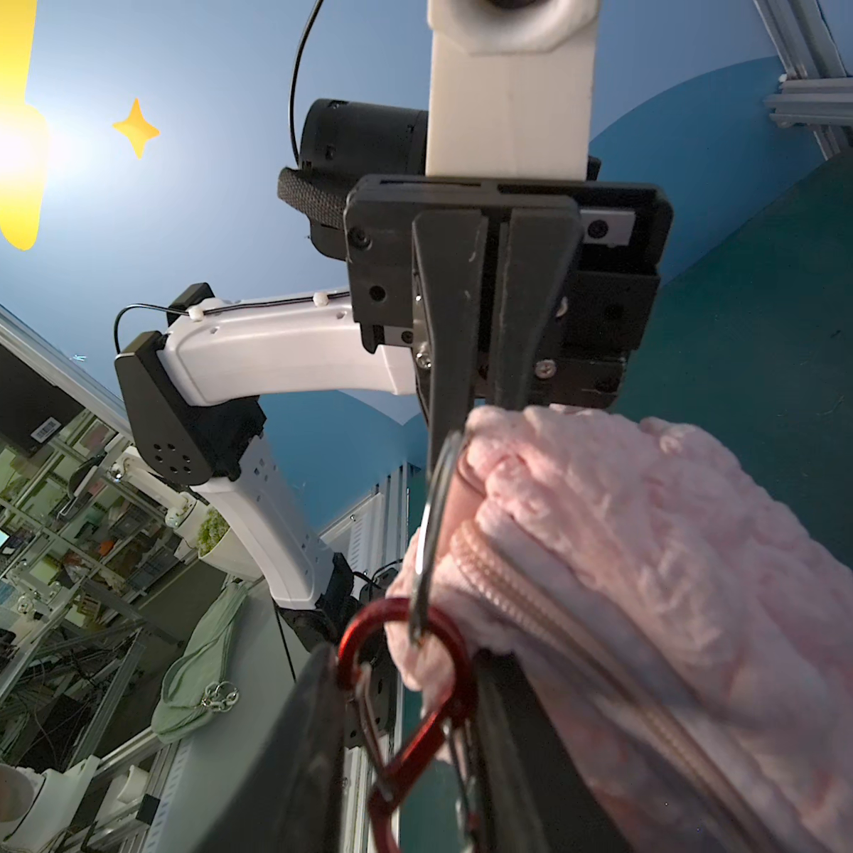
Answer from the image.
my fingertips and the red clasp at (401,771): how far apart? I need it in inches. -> about 0.6 in
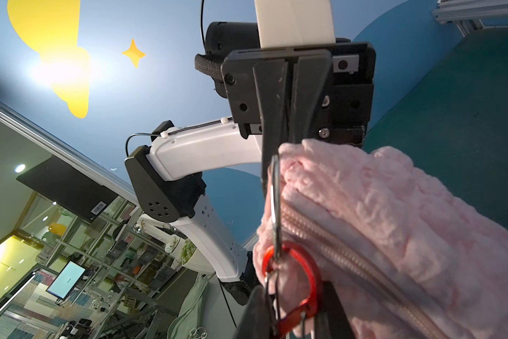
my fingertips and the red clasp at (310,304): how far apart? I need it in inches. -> about 0.9 in
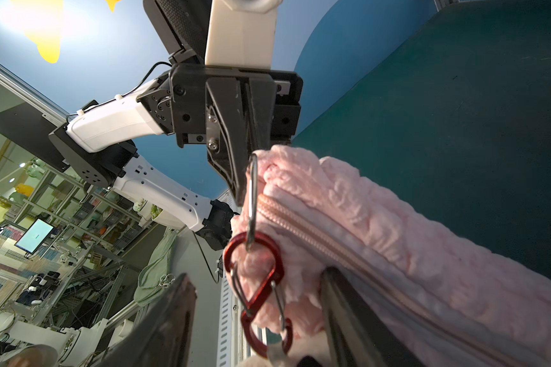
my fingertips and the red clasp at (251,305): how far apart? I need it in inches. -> about 0.3 in
